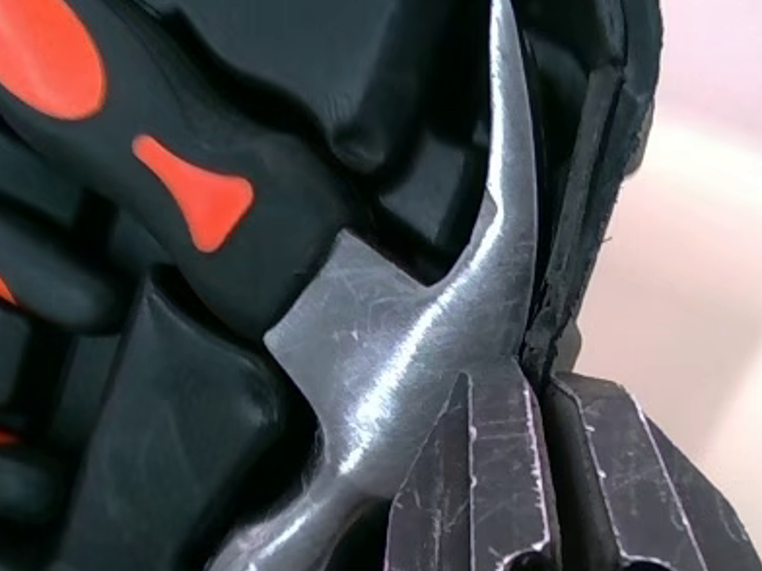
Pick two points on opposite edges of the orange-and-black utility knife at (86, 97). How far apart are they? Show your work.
Physical span ≈ 2.3 cm
Opposite edges: (41, 150), (151, 22)
Apparent span = sqrt((151 - 41)^2 + (150 - 22)^2) = 169 px
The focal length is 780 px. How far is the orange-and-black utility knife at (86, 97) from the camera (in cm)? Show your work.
Distance from the camera = focal length * physical span / apparent span = 780 * 2.3 / 169 = 10.6 cm
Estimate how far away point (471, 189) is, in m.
0.10
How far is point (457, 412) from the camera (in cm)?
7.9
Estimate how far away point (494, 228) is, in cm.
9.4
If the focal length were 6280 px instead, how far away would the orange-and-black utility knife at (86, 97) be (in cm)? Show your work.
Distance from the camera = focal length * physical span / apparent span = 6280 * 2.3 / 169 = 85.5 cm
